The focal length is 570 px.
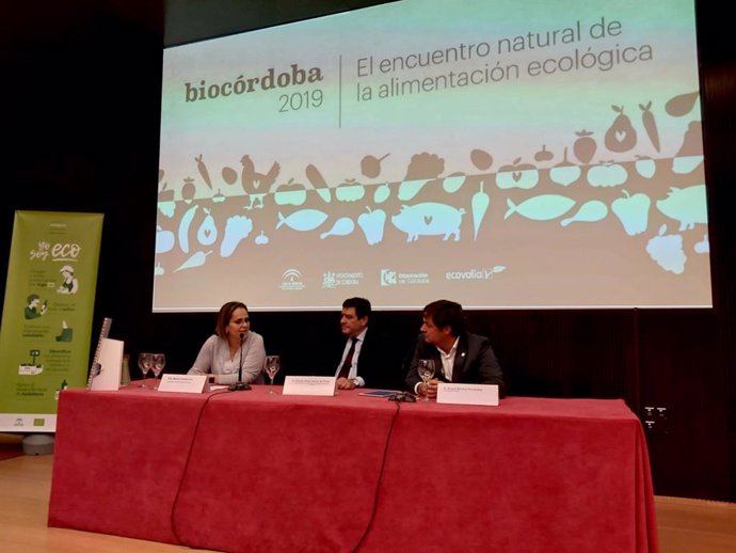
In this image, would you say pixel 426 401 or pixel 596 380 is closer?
pixel 426 401

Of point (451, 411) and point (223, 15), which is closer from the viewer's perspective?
point (451, 411)

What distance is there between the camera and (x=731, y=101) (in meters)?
3.09

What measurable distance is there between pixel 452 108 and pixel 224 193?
67.4 inches

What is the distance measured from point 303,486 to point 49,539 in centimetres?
110

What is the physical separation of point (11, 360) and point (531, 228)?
146 inches

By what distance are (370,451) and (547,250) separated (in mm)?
1854

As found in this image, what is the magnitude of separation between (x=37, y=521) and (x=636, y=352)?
10.2 feet

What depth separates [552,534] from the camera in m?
1.64

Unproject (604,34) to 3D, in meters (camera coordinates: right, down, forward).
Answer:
(1.33, -1.36, 3.19)

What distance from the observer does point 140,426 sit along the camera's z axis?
2.18 meters

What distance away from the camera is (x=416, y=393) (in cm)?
221

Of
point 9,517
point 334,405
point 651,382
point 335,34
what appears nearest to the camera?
point 334,405

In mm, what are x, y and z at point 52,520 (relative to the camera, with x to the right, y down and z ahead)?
(-1275, 986, 2295)

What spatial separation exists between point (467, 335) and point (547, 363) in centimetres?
111

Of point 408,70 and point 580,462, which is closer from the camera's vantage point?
point 580,462

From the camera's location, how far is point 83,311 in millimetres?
4211

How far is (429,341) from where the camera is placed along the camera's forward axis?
241cm

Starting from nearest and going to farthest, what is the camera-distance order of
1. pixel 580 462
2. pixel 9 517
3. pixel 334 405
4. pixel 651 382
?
1. pixel 580 462
2. pixel 334 405
3. pixel 9 517
4. pixel 651 382

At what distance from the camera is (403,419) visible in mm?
1832

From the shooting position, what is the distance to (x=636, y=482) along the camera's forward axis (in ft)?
5.25

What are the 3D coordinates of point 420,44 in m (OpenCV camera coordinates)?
(0.34, -1.47, 3.60)

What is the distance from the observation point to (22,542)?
2.20 metres
